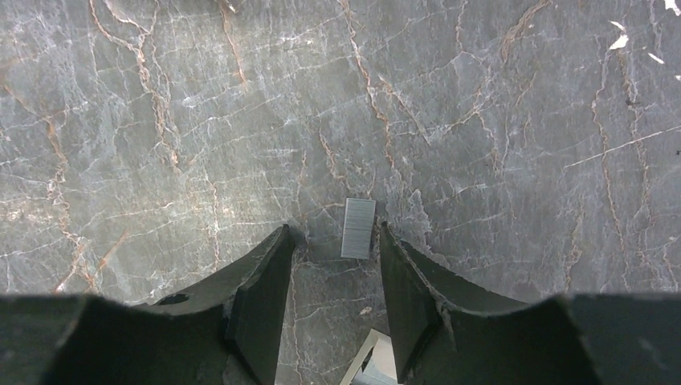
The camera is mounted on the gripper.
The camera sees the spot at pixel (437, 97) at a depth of 14.6 centimetres.
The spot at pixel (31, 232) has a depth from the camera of 15.1 centimetres.
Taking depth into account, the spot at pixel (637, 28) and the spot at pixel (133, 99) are 21.1 centimetres apart.
